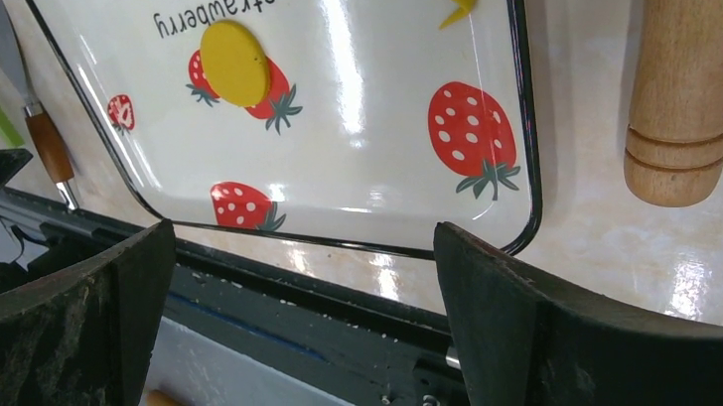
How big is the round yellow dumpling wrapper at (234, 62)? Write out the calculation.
True span ≈ 5.4 cm
Opposite edges: (222, 21), (247, 106)
Span in pixels = √((247 − 222)² + (106 − 21)²) = 89 px
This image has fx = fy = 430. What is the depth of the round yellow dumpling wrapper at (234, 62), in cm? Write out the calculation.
Depth = focal length × true span / span in pixels = 430 × 5.4 / 89 = 26.1 cm
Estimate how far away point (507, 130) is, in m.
0.20
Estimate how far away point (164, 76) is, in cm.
31.7
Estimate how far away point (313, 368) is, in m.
0.42
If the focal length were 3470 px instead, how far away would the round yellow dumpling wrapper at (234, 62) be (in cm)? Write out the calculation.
Depth = focal length × true span / span in pixels = 3470 × 5.4 / 89 = 210.5 cm
